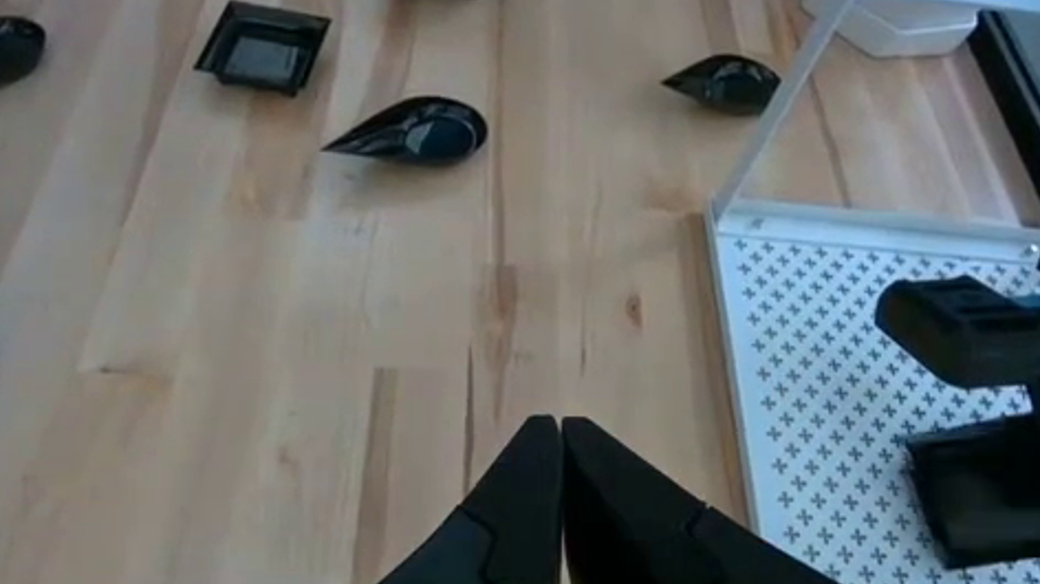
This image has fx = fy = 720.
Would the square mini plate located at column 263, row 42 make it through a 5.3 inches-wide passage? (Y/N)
Y
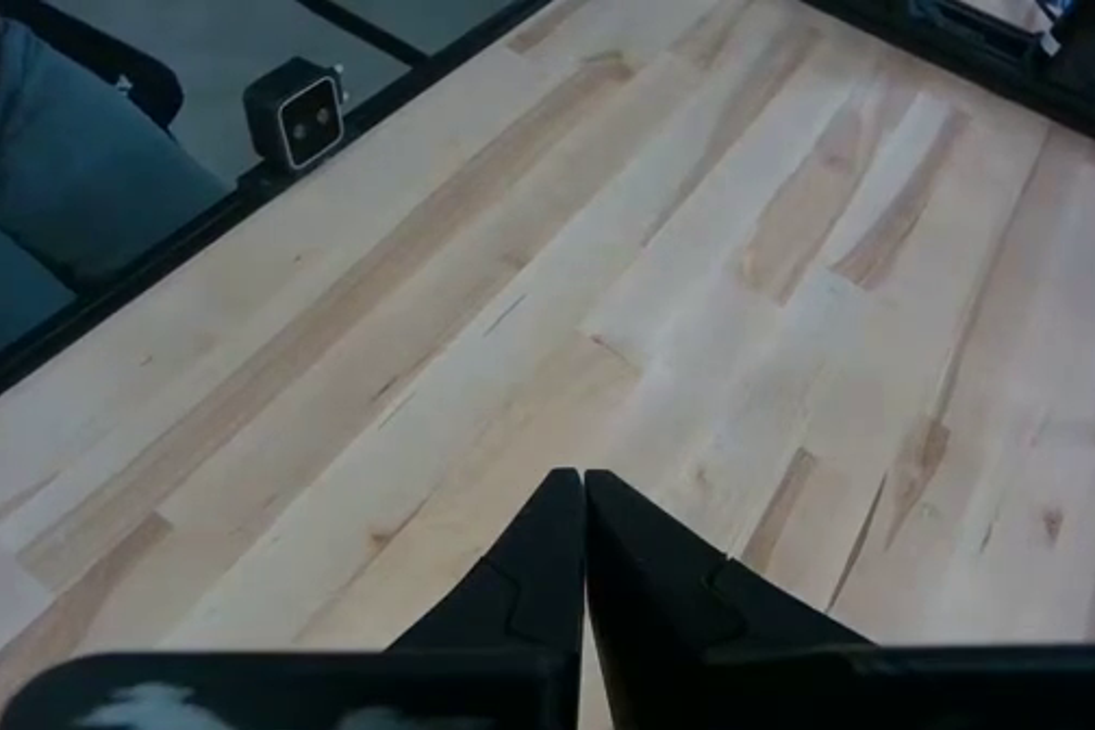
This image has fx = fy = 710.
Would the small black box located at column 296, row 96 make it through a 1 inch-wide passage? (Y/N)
N
